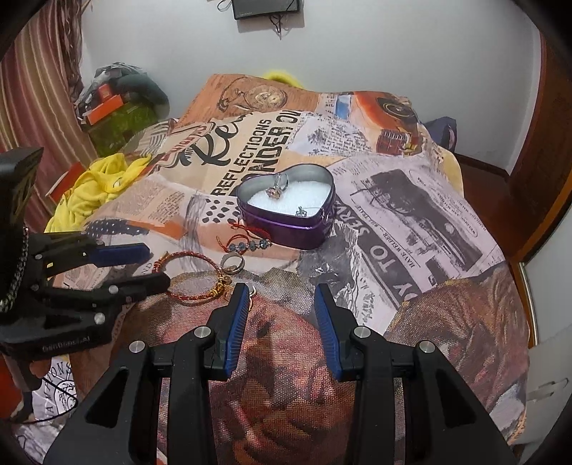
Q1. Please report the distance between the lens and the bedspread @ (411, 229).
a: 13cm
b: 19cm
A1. b

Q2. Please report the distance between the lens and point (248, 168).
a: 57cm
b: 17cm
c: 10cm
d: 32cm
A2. d

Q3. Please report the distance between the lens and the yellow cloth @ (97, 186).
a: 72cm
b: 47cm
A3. b

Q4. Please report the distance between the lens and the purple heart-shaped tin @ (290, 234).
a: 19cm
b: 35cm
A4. a

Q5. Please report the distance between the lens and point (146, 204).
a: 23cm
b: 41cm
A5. a

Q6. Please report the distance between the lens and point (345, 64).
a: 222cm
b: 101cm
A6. b

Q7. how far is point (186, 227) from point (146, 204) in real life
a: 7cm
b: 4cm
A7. a

